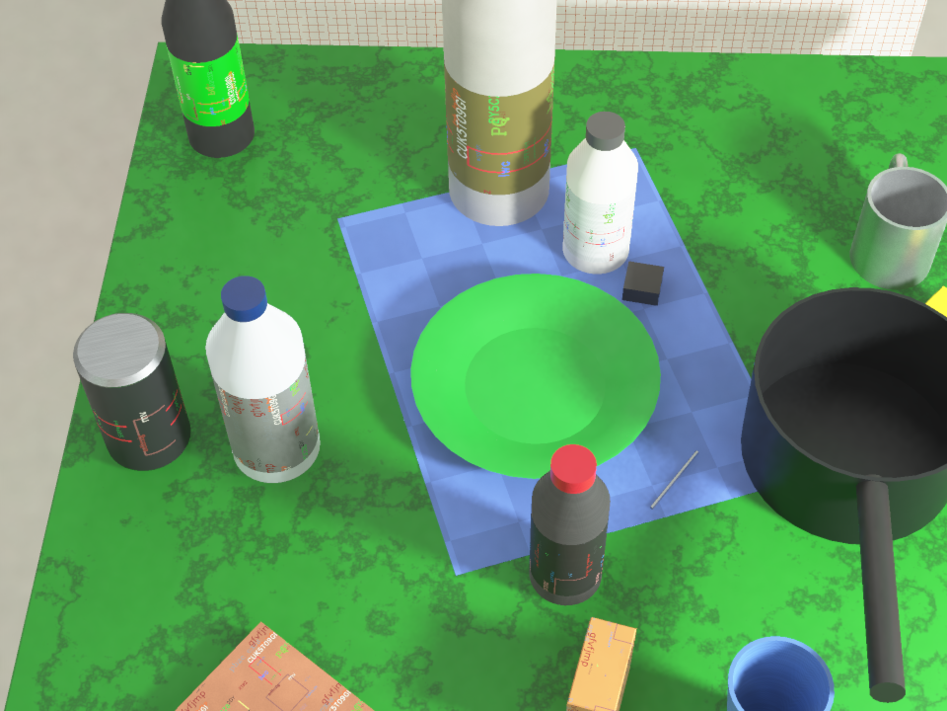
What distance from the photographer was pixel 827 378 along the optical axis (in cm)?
122.5

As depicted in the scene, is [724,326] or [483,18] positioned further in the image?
[724,326]

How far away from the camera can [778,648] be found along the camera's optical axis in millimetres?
1001

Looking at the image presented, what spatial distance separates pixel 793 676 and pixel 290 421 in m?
0.396

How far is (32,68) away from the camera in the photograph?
8.363ft

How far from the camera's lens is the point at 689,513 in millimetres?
1161

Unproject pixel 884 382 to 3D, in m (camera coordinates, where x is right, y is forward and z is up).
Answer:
(0.325, 1.222, -0.021)

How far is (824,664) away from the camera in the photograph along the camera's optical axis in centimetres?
98.5

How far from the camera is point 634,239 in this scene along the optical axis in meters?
1.316

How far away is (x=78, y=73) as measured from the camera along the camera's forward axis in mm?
2541

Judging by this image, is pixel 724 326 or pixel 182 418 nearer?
pixel 182 418

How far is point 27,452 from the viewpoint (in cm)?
211.3

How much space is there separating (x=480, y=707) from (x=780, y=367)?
0.361m

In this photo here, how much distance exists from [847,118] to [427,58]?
1.281ft

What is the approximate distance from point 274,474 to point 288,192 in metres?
0.296

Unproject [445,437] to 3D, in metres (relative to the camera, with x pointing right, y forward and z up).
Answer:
(-0.021, 1.177, -0.063)

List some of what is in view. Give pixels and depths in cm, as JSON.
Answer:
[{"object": "block", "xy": [642, 283], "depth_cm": 126.7}, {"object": "pot", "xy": [856, 419], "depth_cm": 120.2}]

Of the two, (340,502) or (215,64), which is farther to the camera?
(215,64)
